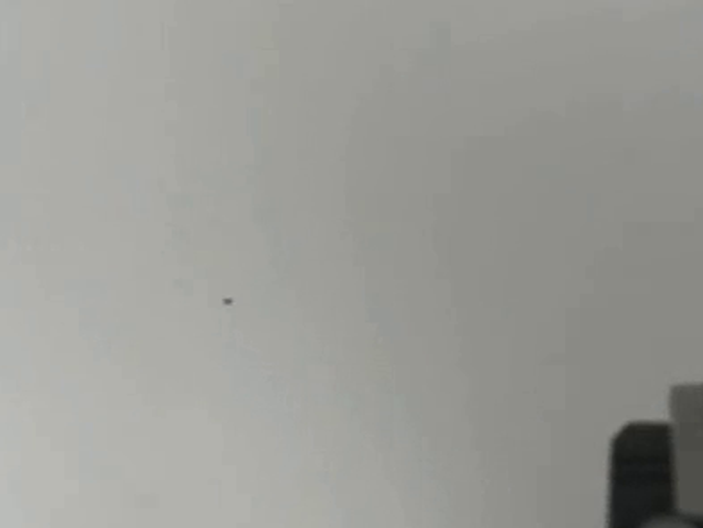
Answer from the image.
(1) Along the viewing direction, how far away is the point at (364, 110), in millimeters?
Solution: Somewhere near 254 millimeters.
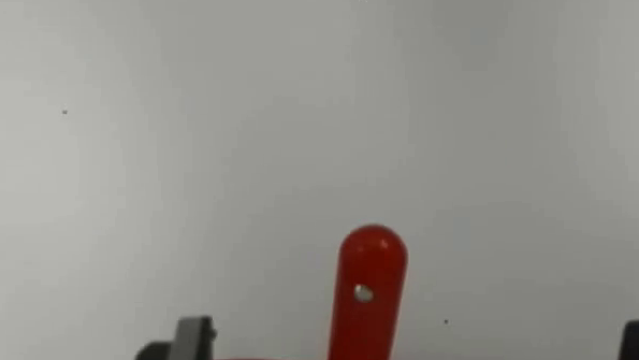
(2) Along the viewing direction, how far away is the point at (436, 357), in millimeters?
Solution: Somewhere near 277 millimeters.
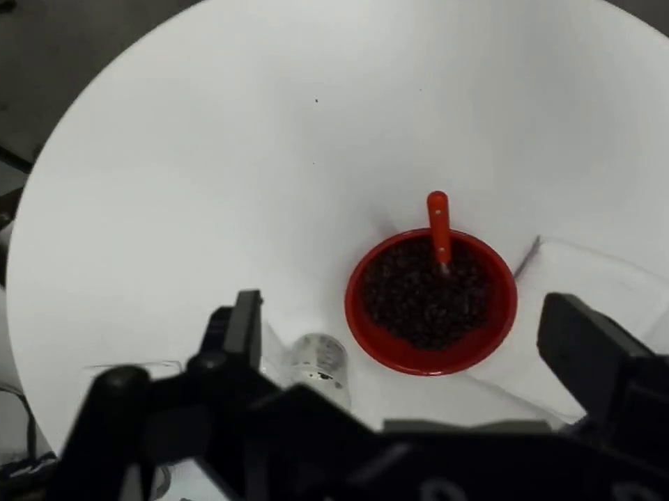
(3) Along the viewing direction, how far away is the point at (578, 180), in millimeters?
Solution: Somewhere near 504 millimeters.
